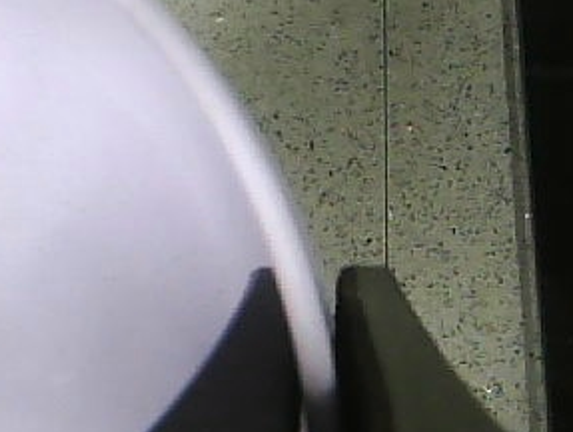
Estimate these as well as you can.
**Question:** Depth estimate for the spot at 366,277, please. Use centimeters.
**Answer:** 11.4 cm

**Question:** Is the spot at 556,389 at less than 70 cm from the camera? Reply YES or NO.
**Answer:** YES

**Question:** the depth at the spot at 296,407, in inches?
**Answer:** 3.7 in

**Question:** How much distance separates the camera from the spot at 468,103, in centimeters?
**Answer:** 42.3 cm

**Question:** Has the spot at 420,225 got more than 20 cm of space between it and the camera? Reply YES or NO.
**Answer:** YES

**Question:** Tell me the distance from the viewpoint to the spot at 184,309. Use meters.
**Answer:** 0.149 m

